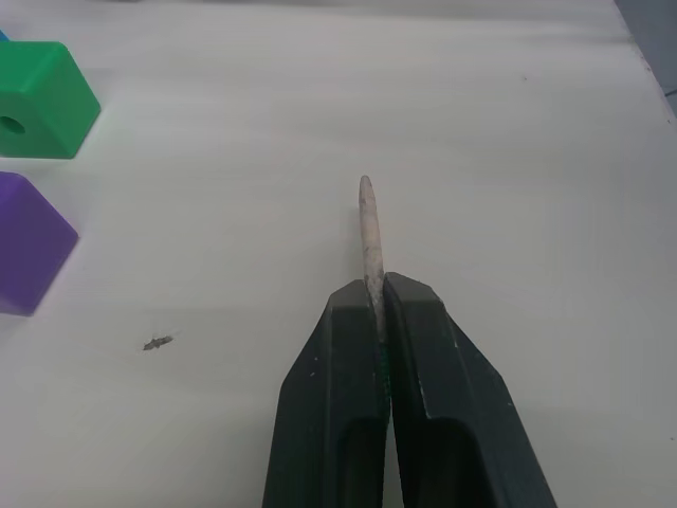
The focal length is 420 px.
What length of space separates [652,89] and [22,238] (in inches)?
9.02

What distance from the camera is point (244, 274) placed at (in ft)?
0.39

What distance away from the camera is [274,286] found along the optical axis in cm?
11.6

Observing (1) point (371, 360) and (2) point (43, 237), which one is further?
(2) point (43, 237)

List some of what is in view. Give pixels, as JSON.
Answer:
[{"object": "lace", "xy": [367, 227]}]

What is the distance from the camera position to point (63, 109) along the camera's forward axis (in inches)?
5.63

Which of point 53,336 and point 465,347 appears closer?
point 465,347

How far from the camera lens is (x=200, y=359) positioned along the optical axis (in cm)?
10.5

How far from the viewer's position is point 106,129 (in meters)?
0.16

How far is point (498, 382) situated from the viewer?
6.5 centimetres

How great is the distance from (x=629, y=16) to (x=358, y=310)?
21.3cm

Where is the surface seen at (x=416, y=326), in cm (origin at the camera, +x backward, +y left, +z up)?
(-7.1, -1.3, -1.2)

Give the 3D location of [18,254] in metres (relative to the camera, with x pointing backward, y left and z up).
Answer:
(-0.106, 0.082, 0.000)

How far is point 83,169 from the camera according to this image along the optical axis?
0.482 ft

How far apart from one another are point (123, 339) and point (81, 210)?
5.3cm

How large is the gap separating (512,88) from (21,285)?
0.18 meters

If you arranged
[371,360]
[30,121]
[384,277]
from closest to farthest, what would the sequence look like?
[371,360] < [384,277] < [30,121]

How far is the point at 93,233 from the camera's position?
0.13 meters
